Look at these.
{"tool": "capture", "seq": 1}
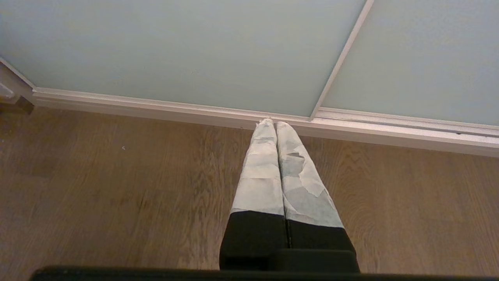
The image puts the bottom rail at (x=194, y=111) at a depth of 29.4 in.
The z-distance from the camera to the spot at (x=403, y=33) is 17.9 in.
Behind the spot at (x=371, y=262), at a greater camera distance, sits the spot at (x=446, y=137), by 4.0 in.
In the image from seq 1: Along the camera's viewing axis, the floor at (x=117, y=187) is 27.4 in out.
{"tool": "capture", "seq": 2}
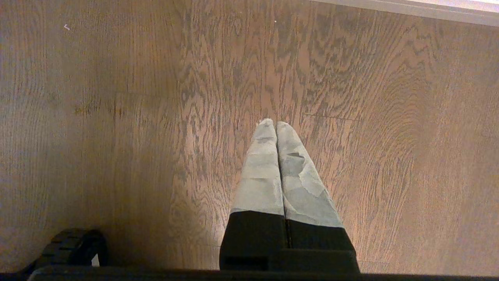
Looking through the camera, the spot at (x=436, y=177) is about 22.1 in away.
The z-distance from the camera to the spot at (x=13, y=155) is 20.6 in.
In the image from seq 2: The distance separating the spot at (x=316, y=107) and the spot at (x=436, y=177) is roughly 12.8 in.
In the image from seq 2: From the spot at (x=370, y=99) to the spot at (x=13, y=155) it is 30.0 in.
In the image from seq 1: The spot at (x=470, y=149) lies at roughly 31.4 in from the camera.
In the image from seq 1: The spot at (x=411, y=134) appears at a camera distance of 29.5 in.
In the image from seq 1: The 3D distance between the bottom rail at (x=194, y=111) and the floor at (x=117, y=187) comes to 12.0 in.
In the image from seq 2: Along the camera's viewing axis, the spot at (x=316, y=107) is 20.6 in out.
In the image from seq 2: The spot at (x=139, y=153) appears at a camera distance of 20.9 in.
